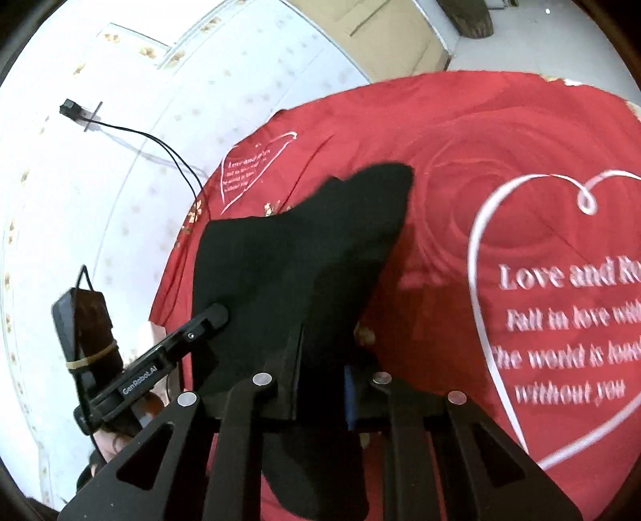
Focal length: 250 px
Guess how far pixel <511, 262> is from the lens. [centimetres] 12.1 cm
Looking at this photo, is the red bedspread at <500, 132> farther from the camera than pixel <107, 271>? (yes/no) no
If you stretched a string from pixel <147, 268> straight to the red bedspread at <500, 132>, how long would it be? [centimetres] 72.1 cm
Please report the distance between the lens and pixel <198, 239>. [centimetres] 51.3 cm
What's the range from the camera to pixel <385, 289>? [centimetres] 18.2 cm
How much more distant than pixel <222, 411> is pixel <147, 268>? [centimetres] 46.2 cm
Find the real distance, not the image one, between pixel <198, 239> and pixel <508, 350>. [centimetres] 57.2 cm
